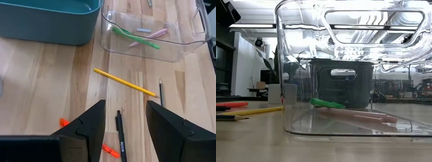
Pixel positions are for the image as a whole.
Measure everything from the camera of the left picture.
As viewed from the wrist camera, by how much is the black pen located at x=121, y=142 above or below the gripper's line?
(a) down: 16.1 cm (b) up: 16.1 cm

a

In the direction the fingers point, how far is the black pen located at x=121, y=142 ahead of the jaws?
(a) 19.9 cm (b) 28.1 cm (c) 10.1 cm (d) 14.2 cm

d

